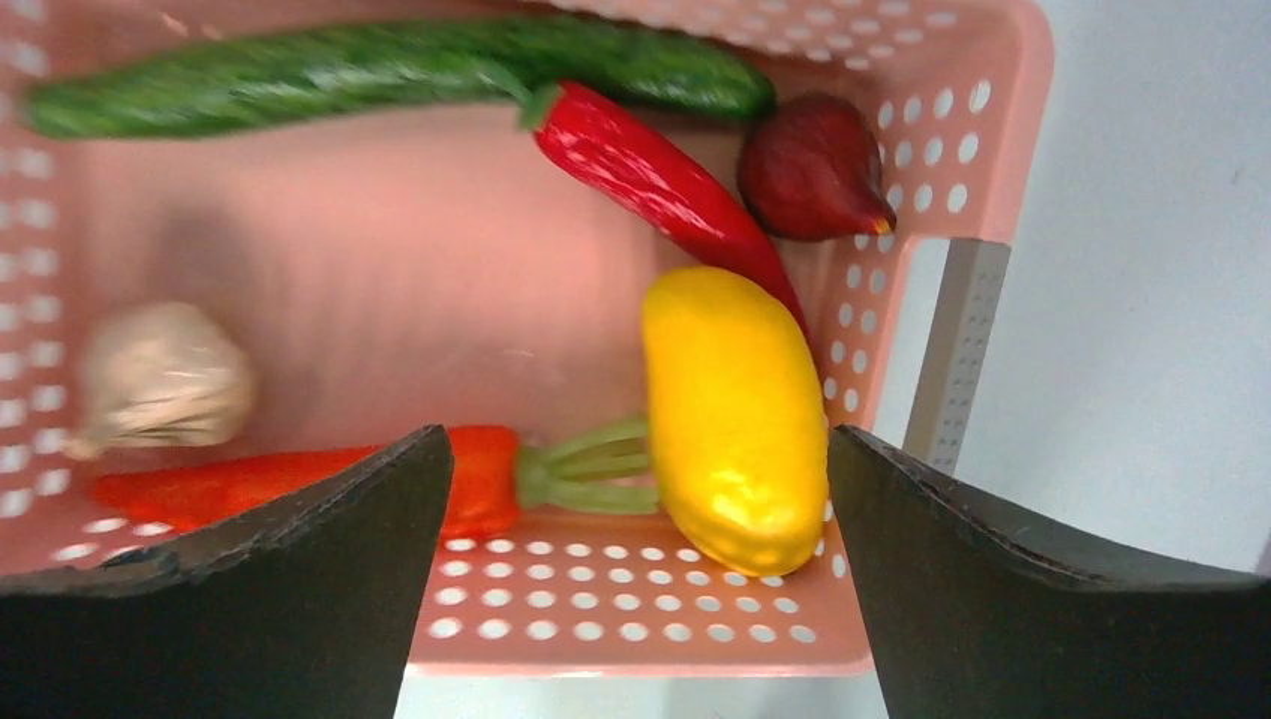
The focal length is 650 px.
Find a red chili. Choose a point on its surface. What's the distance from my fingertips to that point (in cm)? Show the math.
Where the fingertips would meet: pixel (638, 436), depth ≈ 14.9 cm
Red chili: pixel (601, 146), depth ≈ 19.9 cm
Ahead = object depth - fingertip depth = 19.9 - 14.9 = 5.0 cm
Right of the fingertips ≈ -1.2 cm
Down from the fingertips ≈ -8.4 cm
Straight-line distance = sqrt(ahead^2 + right^2 + down^2) = sqrt(5.0^2 + (-1.2)^2 + (-8.4)^2) = 9.8 cm
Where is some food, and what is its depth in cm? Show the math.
Location: (810, 165)
Edges: (792, 101), (826, 239)
Apparent size = sqrt((826 - 792)^2 + (239 - 101)^2) = 142 px
True size ≈ 4.7 cm
Depth = focal length * true size / apparent size = 650 * 4.7 / 142 = 21.5 cm
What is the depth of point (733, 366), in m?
0.21
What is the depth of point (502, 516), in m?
0.23
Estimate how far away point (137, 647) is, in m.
0.06
